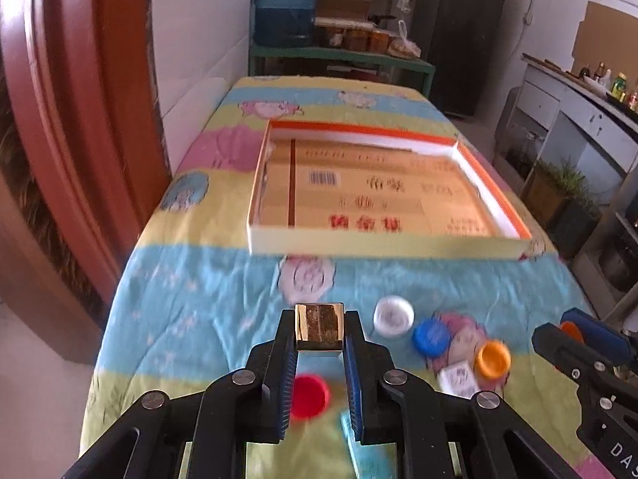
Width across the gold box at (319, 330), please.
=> around 1.9 centimetres
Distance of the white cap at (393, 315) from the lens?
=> around 22.6 centimetres
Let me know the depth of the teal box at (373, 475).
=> around 13.9 centimetres
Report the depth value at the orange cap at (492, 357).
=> around 20.4 centimetres
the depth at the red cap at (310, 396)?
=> around 17.8 centimetres
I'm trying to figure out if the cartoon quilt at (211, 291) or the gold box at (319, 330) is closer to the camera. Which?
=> the gold box
